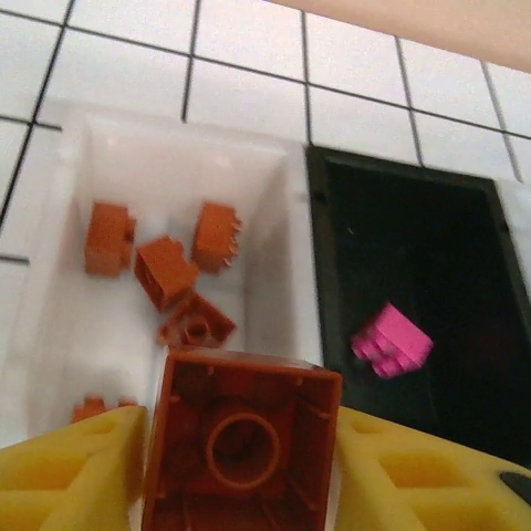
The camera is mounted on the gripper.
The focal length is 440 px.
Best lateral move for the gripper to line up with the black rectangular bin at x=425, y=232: right.
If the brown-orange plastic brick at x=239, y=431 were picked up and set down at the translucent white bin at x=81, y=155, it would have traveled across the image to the left.
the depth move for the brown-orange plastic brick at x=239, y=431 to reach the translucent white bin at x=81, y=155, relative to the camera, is farther
